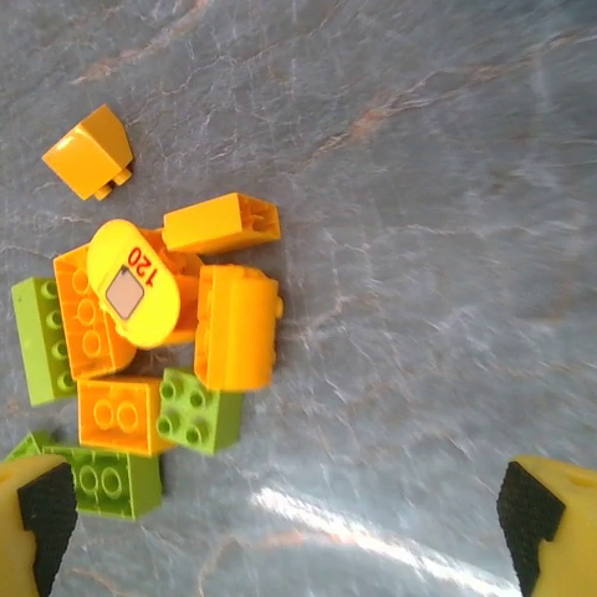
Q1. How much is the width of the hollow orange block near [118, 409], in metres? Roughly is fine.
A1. 0.03 m

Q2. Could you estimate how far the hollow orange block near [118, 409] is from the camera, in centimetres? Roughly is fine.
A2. 23 cm

